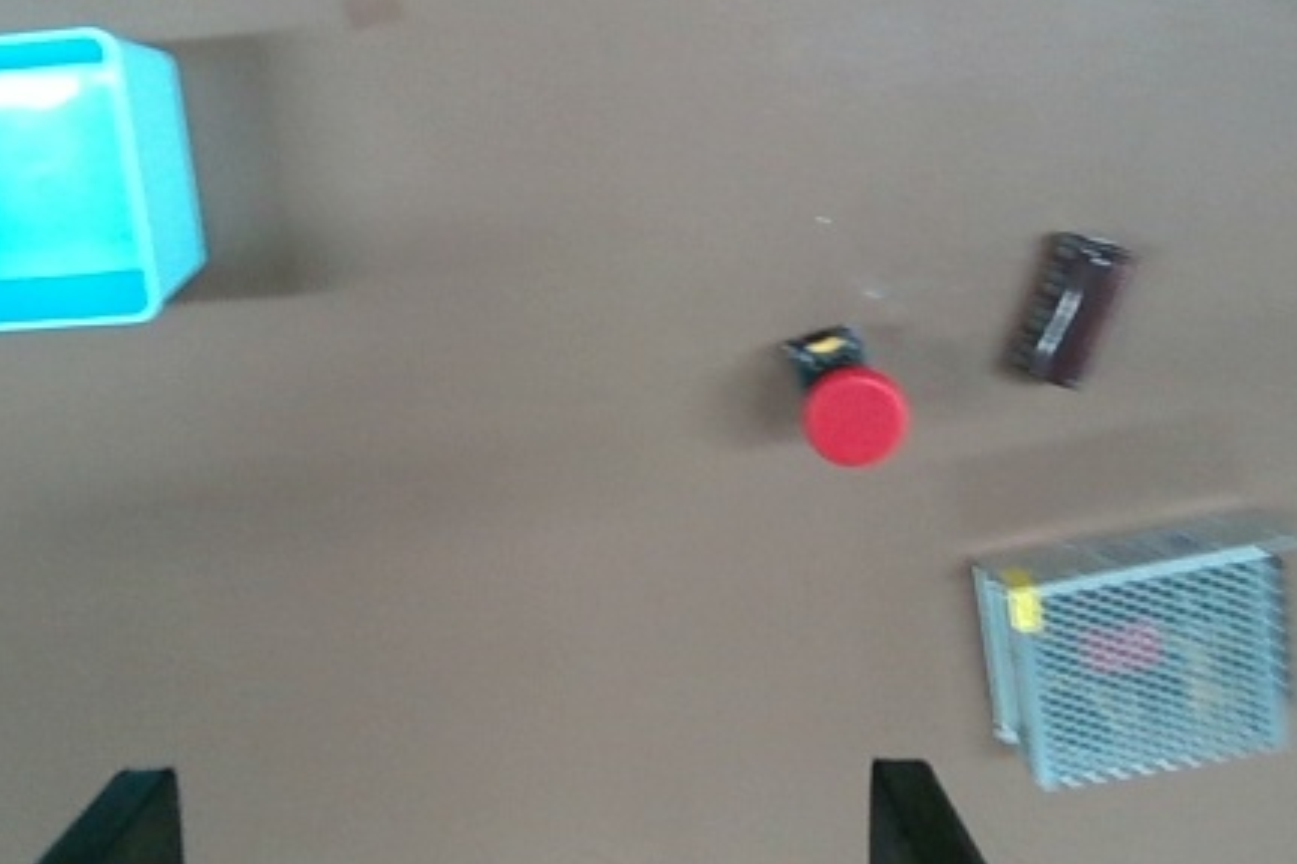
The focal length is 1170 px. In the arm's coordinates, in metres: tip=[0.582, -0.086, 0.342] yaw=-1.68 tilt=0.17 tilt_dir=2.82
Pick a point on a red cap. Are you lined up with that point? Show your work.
Red cap: pixel (853, 404)
Going straight down, the gripper lands at: (610, 286)
Gap right in the picture ≈ 0.092 m
Gap up in the picture ≈ -0.030 m
Picture right, in the arm's axes = (cos(yaw), sin(yaw)) = (cos(-1.68), sin(-1.68)) = (-0.109, -0.994)
Picture up, in the arm's axes = (-sin(yaw), cos(yaw)) = (0.994, -0.109)
Move = gap right × picture right + gap up × picture up = 0.092 × (-0.109, -0.994) + (-0.030) × (0.994, -0.109) = (-0.040, -0.088) m
New position = tip + move = (0.582, -0.086) + (-0.040, -0.088) = (0.542, -0.174) m
Length of the move = √((-0.040)² + (-0.088)²) = 0.097 m
Lined up (within 0.02 m)? 0.097 ≥ 0.02, so no
